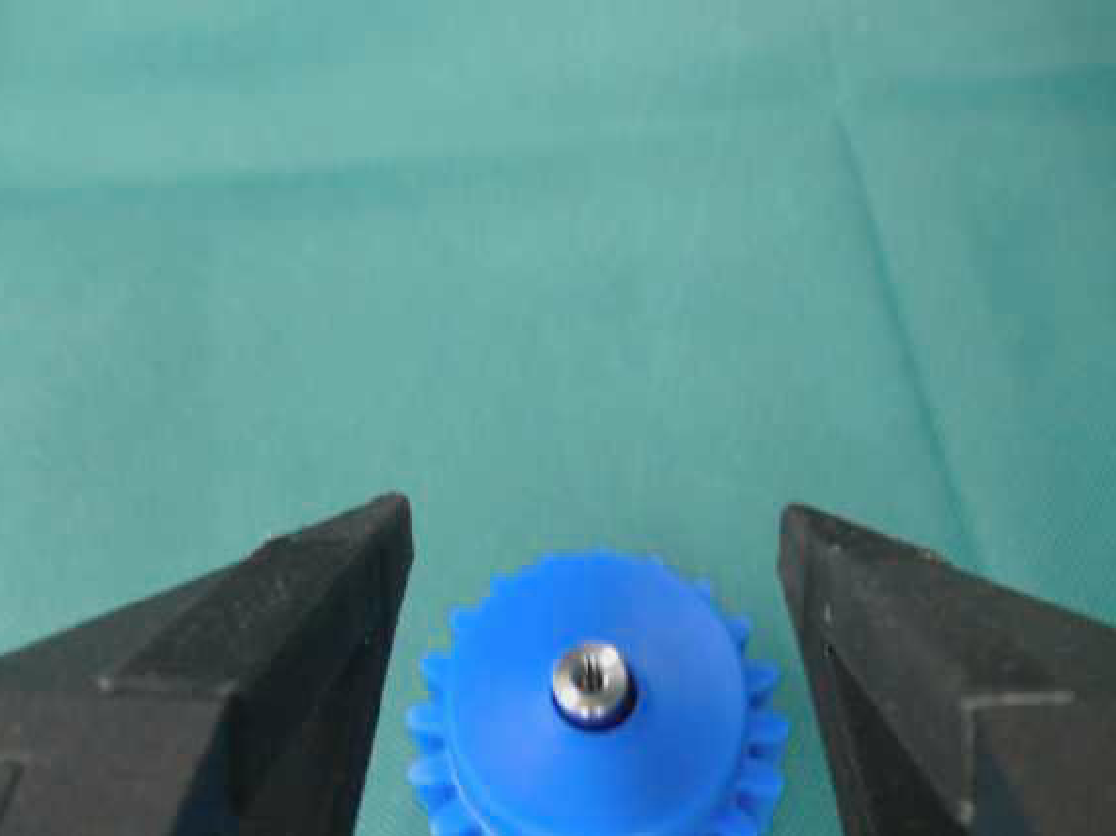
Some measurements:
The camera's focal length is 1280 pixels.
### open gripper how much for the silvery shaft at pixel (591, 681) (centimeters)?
about 1.3 cm

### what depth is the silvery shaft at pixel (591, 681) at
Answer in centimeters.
about 20.0 cm

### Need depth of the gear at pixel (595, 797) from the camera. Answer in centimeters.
about 19.4 cm

